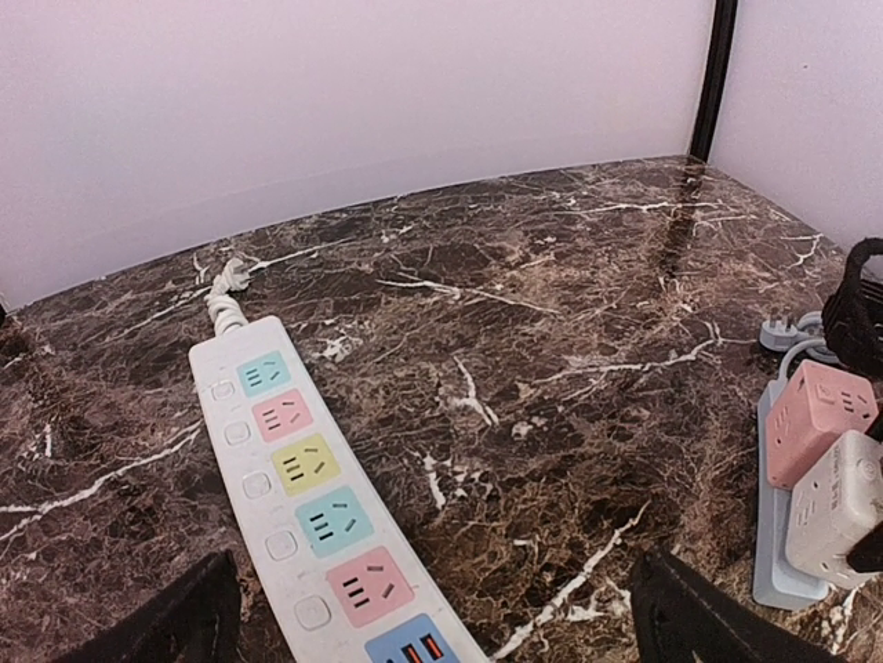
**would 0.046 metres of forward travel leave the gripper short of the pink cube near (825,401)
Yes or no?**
Yes.

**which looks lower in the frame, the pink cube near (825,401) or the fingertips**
The fingertips are lower in the frame.

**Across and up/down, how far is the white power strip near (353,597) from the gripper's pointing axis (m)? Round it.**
Move the gripper 0.04 metres left and 0.11 metres down.

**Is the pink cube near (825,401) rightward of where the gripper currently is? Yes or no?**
Yes.

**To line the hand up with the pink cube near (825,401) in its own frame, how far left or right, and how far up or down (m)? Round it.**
The sideways and vertical offset from the gripper's axis to the pink cube near (825,401) is 0.22 metres right and 0.03 metres down.

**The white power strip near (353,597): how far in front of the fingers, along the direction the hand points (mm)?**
Roughly 70 millimetres ahead of the tips.

